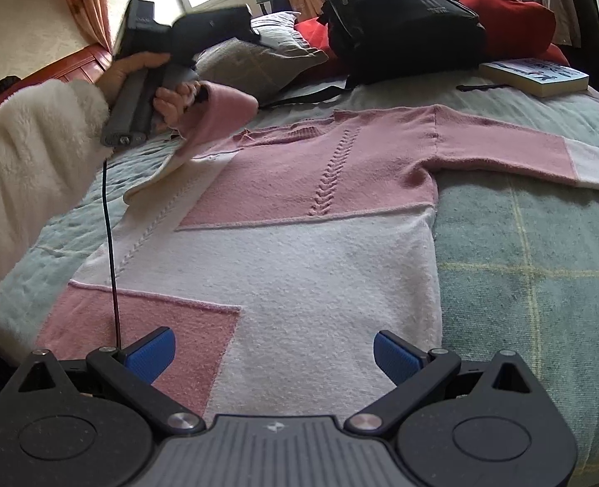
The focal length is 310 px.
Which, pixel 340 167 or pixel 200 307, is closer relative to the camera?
pixel 200 307

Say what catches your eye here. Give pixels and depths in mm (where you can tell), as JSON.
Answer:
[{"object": "book", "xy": [536, 76]}, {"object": "black backpack", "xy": [403, 20], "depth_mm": 462}, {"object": "green checked blanket", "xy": [536, 265], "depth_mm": 187}, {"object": "black cable", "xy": [110, 244]}]

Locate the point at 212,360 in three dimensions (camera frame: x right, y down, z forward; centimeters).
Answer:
(-6.4, 8.6, 21.1)

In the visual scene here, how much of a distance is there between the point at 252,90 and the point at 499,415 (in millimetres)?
782

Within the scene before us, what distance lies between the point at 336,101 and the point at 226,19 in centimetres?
35.7

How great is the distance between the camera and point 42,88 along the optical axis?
0.182 metres

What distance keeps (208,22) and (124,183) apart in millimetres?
474

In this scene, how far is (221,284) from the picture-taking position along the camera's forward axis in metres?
0.263

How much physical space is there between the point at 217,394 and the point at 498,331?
196 mm

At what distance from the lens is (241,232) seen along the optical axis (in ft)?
1.020

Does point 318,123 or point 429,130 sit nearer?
point 429,130

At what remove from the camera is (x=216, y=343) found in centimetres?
22.0

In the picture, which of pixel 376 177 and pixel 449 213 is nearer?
pixel 449 213

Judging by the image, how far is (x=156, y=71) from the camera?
0.818 feet

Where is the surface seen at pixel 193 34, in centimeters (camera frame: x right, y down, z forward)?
(-10.0, -21.2, 24.6)

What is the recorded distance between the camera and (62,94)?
196 mm

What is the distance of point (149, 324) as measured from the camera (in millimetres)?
249

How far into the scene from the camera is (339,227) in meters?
0.273
